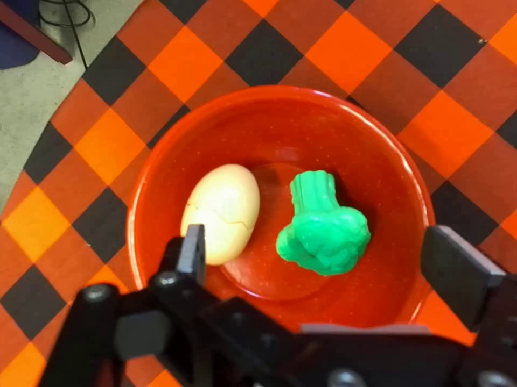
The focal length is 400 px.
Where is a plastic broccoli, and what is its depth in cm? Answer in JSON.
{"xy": [321, 242], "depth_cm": 20.4}
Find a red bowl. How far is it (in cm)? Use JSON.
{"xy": [286, 130], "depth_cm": 23.5}
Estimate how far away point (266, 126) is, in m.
0.23
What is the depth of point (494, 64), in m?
0.24
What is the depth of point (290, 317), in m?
0.24
